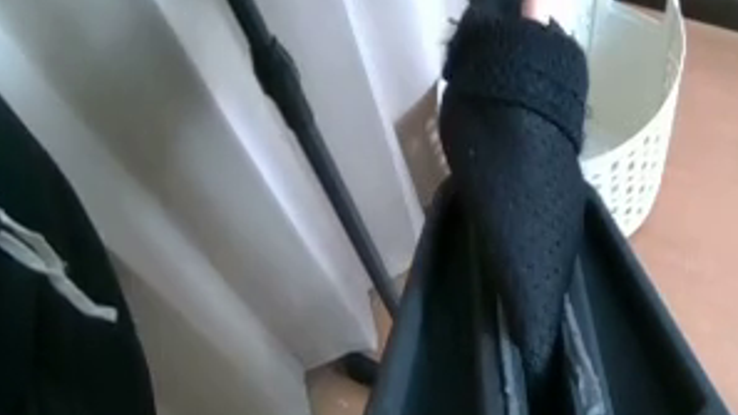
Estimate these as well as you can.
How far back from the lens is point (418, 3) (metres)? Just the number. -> 1.065
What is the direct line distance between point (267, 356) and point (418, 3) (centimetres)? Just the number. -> 55.7
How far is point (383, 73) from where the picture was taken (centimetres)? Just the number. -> 110.9
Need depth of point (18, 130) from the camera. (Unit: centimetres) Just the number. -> 62.2
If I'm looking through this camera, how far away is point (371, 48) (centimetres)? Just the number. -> 107.3
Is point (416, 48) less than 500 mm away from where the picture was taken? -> nope
